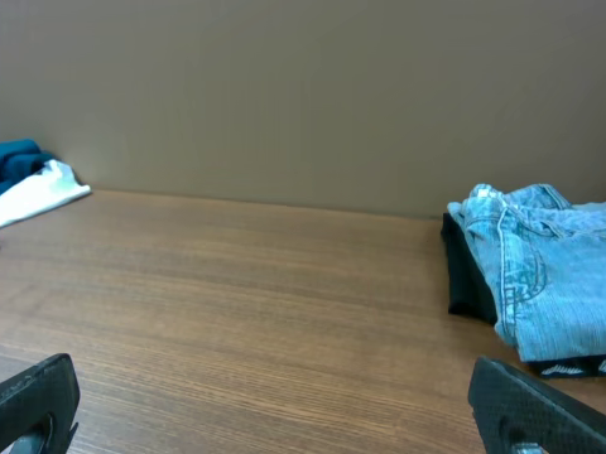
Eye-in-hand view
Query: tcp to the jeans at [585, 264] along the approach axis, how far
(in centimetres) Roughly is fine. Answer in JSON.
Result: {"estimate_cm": 24}
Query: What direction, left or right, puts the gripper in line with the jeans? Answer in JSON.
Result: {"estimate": "right"}
